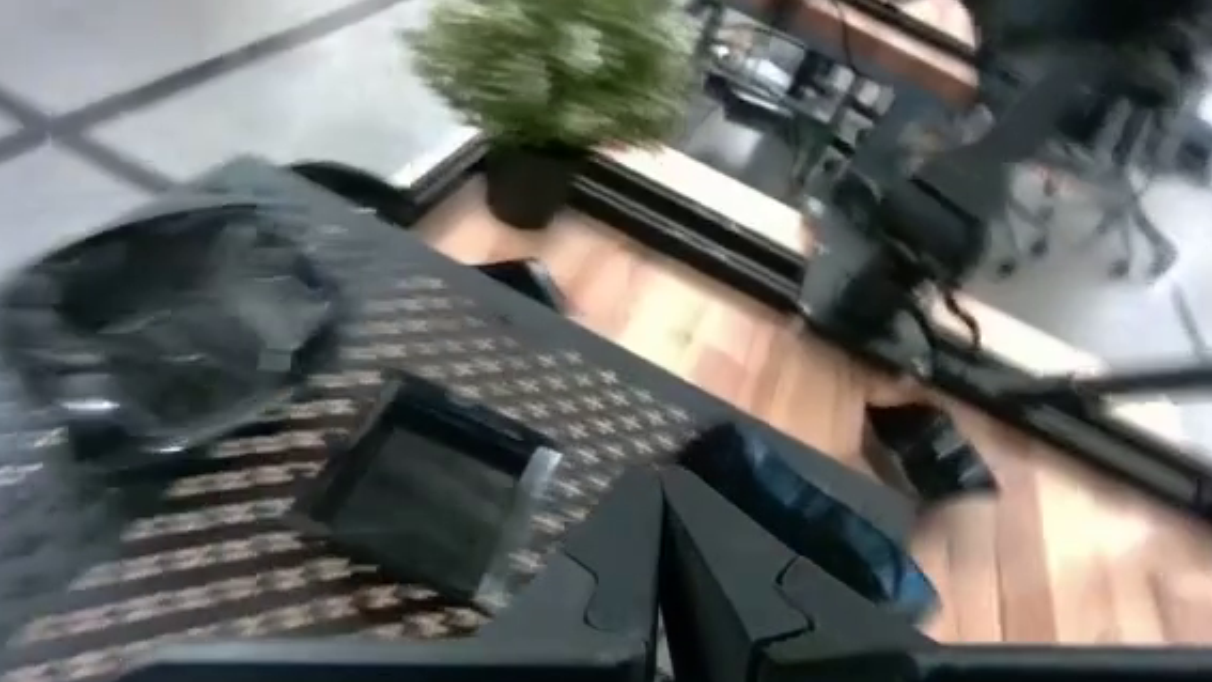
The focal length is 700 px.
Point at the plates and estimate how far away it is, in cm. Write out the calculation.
Location: (430, 484)
Edges: (343, 446), (523, 530)
Apparent size = √((523 − 343)² + (530 − 446)²) = 199 px
Actual size ≈ 5.8 cm
Depth = focal length × actual size ÷ apparent size = 700 × 5.8 ÷ 199 = 20.4 cm
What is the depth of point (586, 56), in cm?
42.2
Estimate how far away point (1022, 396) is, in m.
0.58
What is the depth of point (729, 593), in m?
0.07
